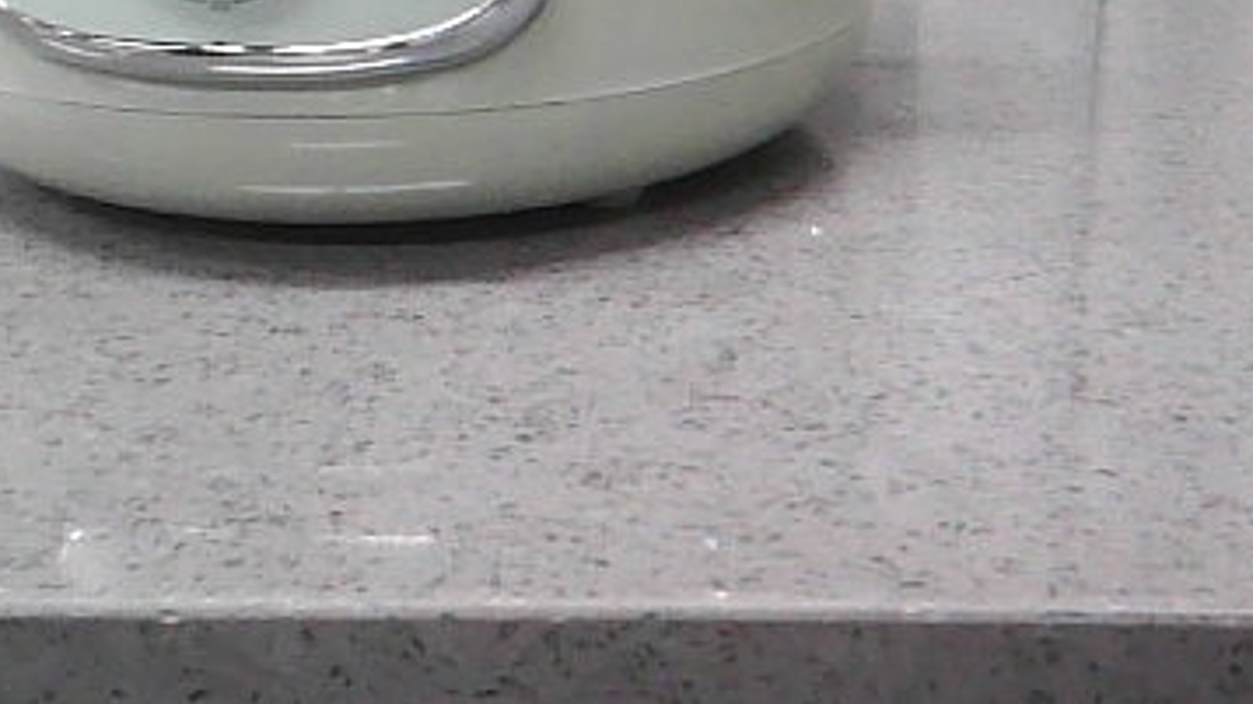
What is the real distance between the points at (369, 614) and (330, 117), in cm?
12.5
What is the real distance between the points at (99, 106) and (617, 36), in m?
0.10
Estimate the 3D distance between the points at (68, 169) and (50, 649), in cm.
14.2
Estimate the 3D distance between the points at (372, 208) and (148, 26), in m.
0.06
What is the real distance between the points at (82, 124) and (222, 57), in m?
0.04
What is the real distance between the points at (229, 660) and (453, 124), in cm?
13.0
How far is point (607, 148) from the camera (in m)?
0.36
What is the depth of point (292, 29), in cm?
32.6
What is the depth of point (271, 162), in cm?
34.6
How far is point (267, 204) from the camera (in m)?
0.35
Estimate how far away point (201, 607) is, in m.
0.25
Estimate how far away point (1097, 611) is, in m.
0.25
